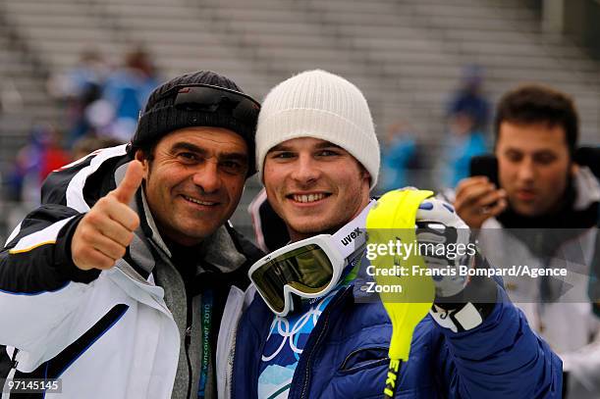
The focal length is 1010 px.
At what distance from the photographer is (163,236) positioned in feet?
10.8

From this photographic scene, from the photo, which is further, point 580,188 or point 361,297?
point 580,188

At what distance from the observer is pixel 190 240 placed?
3297 millimetres

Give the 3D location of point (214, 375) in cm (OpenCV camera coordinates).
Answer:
(-26, 55, 313)

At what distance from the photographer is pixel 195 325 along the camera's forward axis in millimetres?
3137

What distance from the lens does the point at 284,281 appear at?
10.0 ft

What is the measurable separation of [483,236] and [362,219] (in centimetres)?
45

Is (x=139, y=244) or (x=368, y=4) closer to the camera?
(x=139, y=244)

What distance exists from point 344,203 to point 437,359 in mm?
676

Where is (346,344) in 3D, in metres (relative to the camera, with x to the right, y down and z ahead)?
(0.13, 0.40, 2.81)

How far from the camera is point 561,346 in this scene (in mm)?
3617

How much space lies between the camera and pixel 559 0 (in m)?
19.3

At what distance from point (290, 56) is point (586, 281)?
13326mm

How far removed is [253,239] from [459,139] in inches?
253

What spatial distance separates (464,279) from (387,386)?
37cm

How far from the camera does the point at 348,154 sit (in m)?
3.19

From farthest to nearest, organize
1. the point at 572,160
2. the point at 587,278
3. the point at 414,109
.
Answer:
the point at 414,109 → the point at 572,160 → the point at 587,278

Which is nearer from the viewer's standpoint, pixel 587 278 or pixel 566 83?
pixel 587 278

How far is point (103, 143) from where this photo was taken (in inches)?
194

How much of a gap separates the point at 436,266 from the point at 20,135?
922cm

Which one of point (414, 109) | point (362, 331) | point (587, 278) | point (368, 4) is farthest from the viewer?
point (368, 4)

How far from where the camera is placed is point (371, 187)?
333cm

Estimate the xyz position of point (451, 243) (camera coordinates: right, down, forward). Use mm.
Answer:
(334, 97, 2228)
